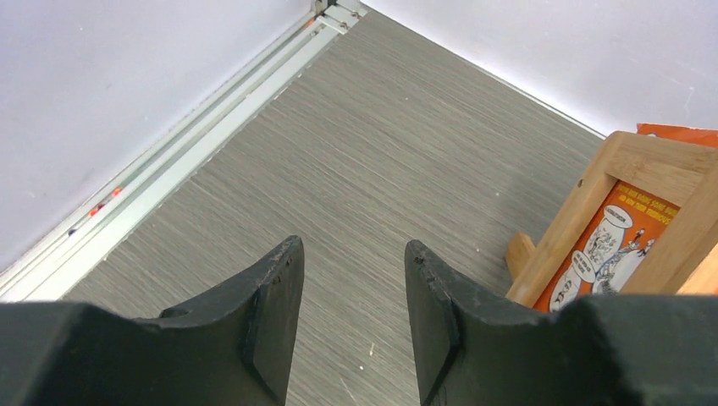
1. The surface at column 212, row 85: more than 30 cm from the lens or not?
yes
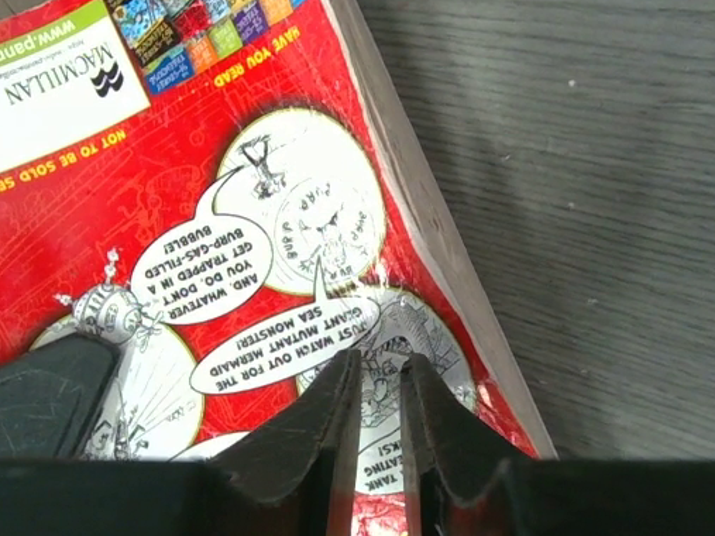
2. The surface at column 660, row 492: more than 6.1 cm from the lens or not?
no
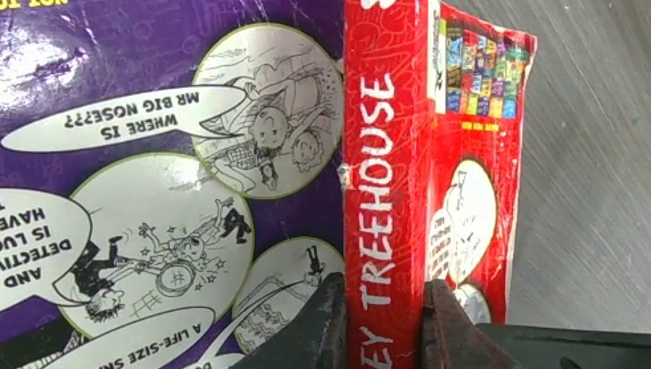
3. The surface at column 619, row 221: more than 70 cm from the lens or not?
no
